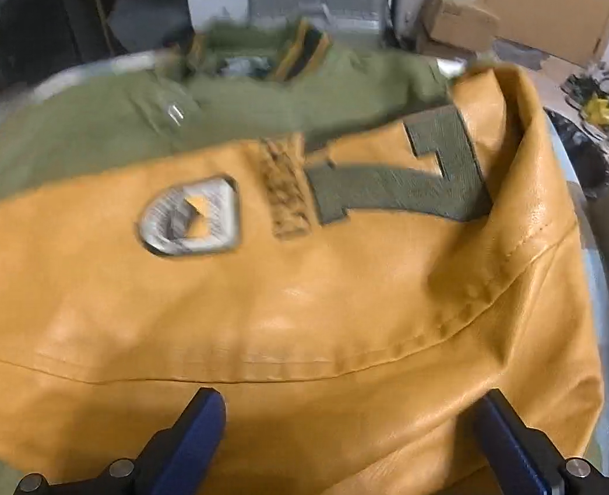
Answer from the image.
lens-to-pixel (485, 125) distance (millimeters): 139
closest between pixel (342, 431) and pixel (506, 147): pixel (342, 431)
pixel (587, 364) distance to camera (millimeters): 94
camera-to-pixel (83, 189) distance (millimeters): 181
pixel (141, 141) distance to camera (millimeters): 223
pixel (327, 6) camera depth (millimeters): 930
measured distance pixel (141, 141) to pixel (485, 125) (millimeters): 209
